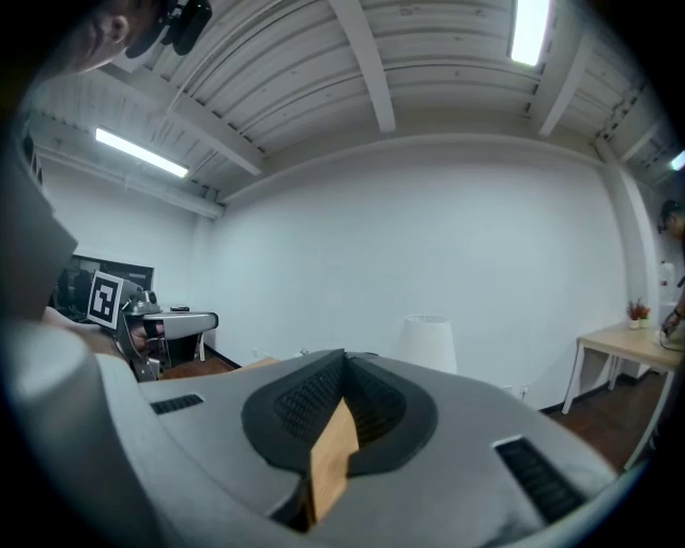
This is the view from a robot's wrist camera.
Distance of pixel (252, 339) from the lens?
(A) 1.61 meters
(B) 0.85 meters
(C) 0.45 meters
(D) 0.24 meters
(A) 1.61 meters
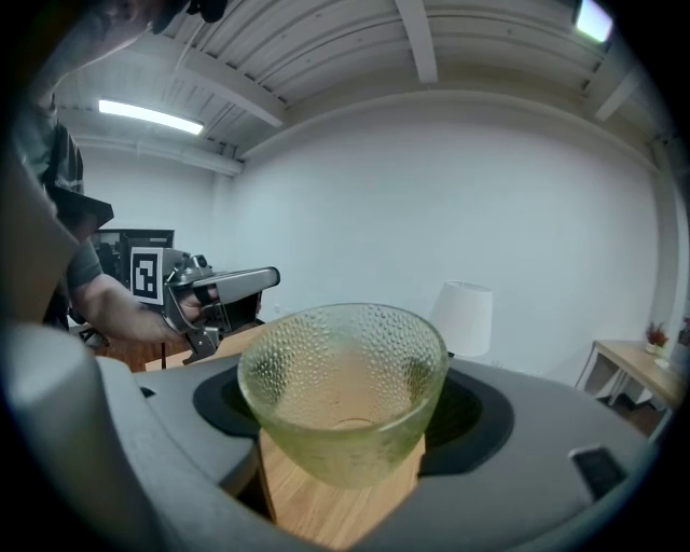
Distance of pixel (300, 155) from the lens?
(A) 1.42 meters
(B) 0.42 meters
(C) 0.23 meters
(D) 0.77 meters
(A) 1.42 meters
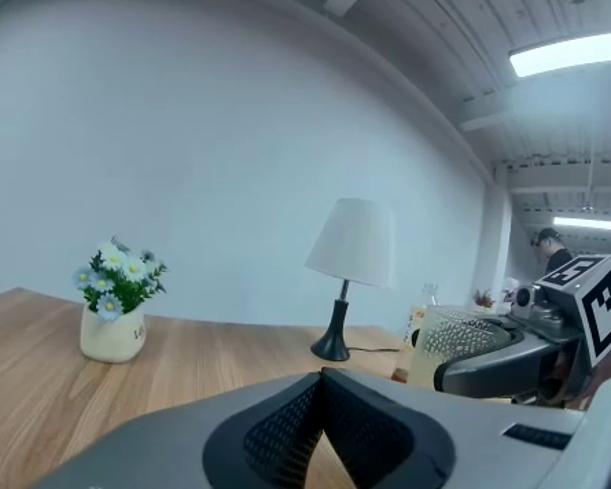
Distance of pixel (385, 335) from the lens?
(A) 0.60 meters
(B) 0.33 meters
(A) 0.60 meters
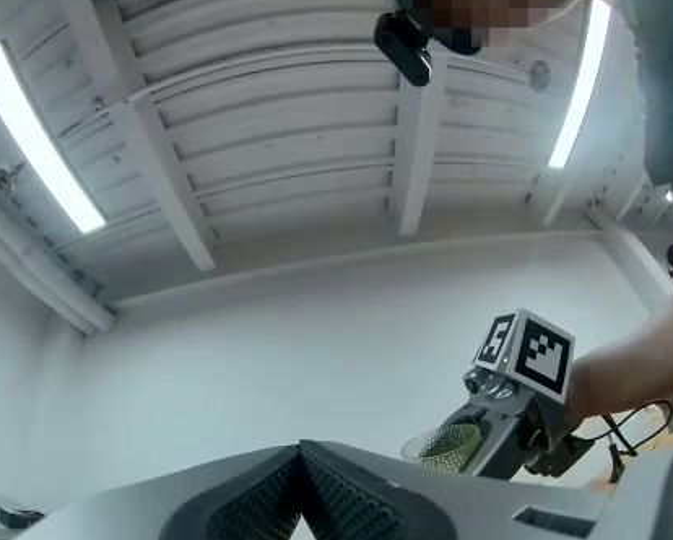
Distance of pixel (360, 91) from the lens?
(A) 1.36 meters
(B) 4.56 meters
(C) 2.49 meters
(A) 1.36 meters
